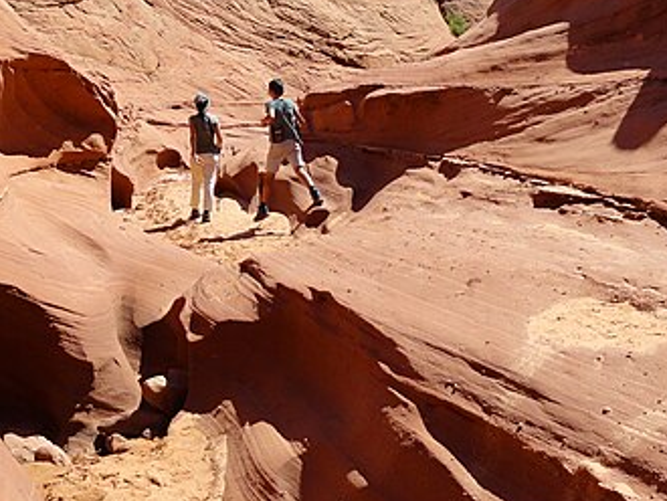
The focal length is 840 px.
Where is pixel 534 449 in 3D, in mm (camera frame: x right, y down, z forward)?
(688, 685, 3190)

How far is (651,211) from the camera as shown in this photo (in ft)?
15.4

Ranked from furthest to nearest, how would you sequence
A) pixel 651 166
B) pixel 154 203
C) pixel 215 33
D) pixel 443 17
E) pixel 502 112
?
1. pixel 443 17
2. pixel 215 33
3. pixel 154 203
4. pixel 502 112
5. pixel 651 166

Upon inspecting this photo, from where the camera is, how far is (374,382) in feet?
13.1

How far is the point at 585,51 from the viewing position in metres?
6.65

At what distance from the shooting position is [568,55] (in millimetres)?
6737

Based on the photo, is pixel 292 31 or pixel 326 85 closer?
pixel 326 85

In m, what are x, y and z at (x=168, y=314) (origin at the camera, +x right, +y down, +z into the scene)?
(-1.12, 0.42, 5.63)

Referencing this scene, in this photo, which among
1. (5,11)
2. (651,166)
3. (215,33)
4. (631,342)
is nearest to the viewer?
(631,342)

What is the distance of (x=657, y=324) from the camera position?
359 centimetres

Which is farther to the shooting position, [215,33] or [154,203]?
[215,33]

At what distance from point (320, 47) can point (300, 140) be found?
10632 millimetres

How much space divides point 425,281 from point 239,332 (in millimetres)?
1195

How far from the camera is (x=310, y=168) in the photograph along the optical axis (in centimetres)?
919

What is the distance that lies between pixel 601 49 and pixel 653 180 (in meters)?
2.05

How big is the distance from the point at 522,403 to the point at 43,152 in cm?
543

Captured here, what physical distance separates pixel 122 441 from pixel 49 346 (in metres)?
0.71

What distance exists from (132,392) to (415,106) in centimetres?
392

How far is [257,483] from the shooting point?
4191mm

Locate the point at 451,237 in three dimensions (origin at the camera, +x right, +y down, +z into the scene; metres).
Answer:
(0.68, -0.10, 5.16)

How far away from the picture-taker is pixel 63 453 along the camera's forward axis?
4495 mm

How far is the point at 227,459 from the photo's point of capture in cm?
454

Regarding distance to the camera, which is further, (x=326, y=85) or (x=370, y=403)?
(x=326, y=85)
